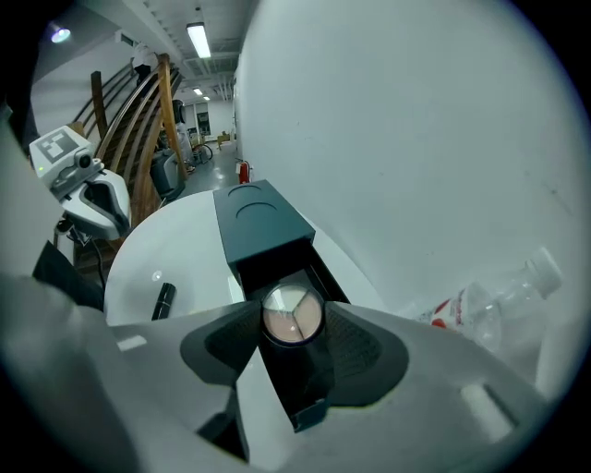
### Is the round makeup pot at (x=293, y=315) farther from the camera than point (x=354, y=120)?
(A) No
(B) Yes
A

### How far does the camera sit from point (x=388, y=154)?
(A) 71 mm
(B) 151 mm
B

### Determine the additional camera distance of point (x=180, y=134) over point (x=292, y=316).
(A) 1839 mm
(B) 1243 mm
A

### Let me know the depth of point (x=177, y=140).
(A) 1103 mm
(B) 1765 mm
B

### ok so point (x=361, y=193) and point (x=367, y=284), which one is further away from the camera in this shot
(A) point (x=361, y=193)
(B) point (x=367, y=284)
B

